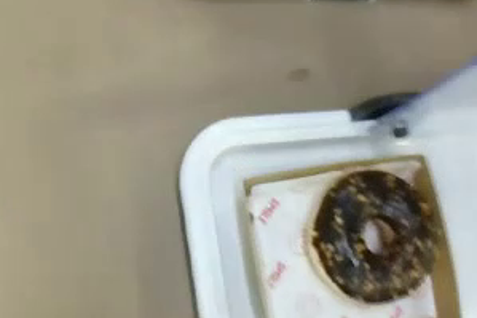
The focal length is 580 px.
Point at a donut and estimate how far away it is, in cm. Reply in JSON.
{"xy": [366, 200], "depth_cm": 38.8}
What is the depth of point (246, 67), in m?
0.423
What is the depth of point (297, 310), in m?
0.393
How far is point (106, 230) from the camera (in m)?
0.381
